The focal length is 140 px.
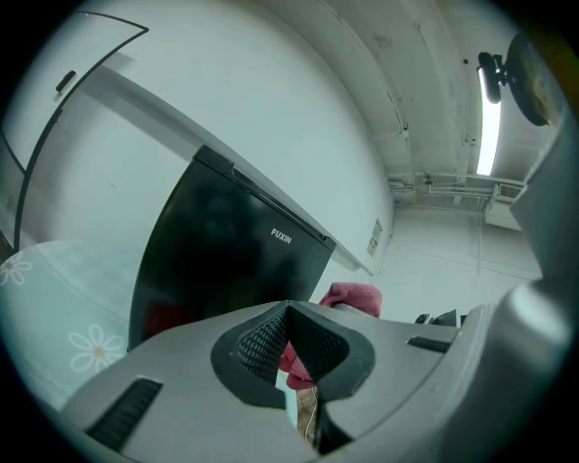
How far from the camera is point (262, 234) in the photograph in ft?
0.790

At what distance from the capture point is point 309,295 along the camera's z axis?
0.353m

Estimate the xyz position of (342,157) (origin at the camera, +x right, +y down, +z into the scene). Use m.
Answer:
(0.476, -0.658, 1.086)

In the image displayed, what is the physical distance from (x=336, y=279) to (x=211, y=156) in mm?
1724

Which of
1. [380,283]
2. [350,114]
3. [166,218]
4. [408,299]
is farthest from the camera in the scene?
[380,283]

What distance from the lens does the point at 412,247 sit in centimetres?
189.5

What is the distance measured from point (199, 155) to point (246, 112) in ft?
2.221

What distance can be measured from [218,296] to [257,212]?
6.47 inches

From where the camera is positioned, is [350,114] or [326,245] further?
[350,114]

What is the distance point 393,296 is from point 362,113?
263.5 cm

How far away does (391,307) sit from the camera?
66.01 inches

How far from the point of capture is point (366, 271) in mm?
2001

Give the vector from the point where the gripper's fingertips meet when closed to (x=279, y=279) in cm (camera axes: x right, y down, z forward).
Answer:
(-2.9, 5.0, 17.0)

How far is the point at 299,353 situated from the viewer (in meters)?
0.082

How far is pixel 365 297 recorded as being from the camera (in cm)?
12.8

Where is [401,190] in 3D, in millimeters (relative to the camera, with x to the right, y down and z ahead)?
(1926, -706, 1904)

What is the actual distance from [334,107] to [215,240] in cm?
145.5

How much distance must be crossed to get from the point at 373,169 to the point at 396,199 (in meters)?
1.213

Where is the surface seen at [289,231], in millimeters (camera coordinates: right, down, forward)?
(2, 1, 271)

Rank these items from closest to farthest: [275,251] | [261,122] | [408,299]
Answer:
[275,251], [261,122], [408,299]

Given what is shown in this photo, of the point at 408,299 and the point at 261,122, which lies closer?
the point at 261,122

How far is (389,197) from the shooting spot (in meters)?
2.014

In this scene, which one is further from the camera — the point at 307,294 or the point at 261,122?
the point at 261,122

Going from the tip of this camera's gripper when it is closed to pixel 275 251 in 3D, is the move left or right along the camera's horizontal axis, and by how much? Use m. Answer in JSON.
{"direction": "left", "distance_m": 0.034}

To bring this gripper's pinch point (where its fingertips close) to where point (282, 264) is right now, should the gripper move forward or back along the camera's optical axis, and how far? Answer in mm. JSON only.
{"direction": "forward", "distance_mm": 167}

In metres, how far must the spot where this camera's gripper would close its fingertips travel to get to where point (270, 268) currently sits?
0.160

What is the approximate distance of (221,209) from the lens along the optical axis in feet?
0.643
